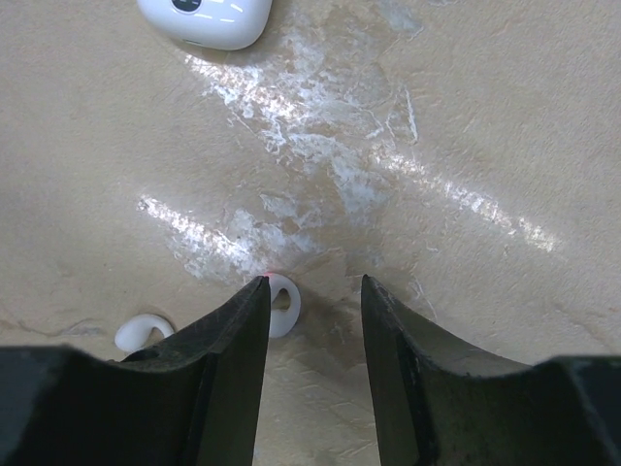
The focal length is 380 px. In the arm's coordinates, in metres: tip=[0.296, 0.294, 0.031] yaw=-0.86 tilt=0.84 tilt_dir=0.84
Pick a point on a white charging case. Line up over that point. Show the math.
White charging case: pixel (225, 24)
Spot straight below the gripper: (321, 278)
Gap right in the image ≈ -0.032 m
Gap up in the image ≈ 0.099 m
Image right, in the arm's axes = (cos(yaw), sin(yaw)) = (cos(-0.86), sin(-0.86)) = (0.652, -0.758)
Image up, in the arm's axes = (-sin(yaw), cos(yaw)) = (0.758, 0.652)
Move = gap right · image right + gap up · image up = -0.032 · (0.652, -0.758) + 0.099 · (0.758, 0.652) = (0.054, 0.089) m
Target = tip + move = (0.296, 0.294) + (0.054, 0.089) = (0.350, 0.383) m
Length of the move = √(0.054² + 0.089²) = 0.104 m
Lined up to begin with (within 0.02 m)? 0.104 ≥ 0.02, so no
